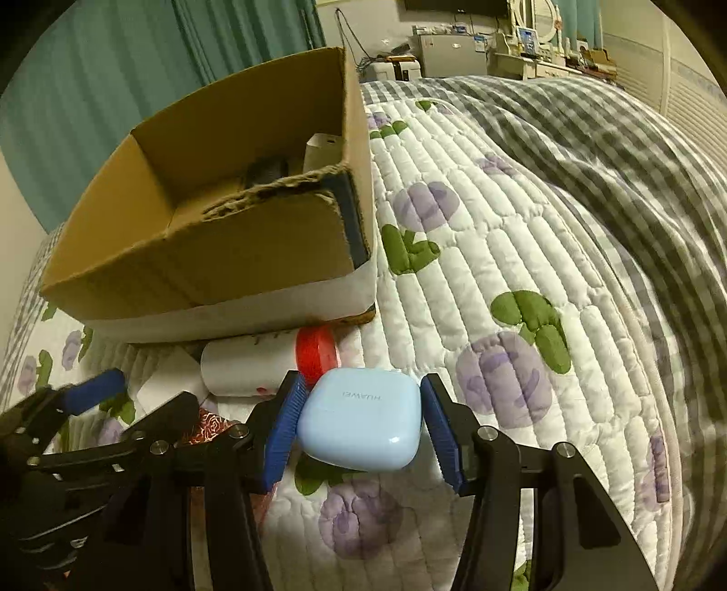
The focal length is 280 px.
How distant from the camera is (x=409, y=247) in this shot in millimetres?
170

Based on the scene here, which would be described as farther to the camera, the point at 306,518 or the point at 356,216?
the point at 306,518

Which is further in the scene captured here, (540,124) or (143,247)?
(540,124)

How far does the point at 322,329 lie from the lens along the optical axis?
14.4 centimetres

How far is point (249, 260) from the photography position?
9.5cm

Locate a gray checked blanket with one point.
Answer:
(614, 150)

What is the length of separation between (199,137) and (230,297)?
204 mm

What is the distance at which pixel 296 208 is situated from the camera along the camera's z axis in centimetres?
7.7

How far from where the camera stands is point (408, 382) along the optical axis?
0.368 feet

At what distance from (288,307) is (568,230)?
0.548 ft

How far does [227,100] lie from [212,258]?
0.192 metres

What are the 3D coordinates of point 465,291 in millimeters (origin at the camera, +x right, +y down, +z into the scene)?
(55, -8, 145)

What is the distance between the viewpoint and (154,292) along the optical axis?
4.03 inches

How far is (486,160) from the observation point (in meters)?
0.186

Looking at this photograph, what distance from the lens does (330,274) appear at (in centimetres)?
11.0

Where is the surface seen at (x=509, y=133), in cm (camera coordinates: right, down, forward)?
(13.4, -15.7, 19.6)

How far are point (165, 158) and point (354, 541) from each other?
0.348 metres

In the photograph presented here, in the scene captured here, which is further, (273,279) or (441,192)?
(441,192)

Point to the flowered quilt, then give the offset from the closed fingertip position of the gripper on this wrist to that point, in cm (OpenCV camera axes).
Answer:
(523, 255), offset (8.9, -6.5, 0.9)
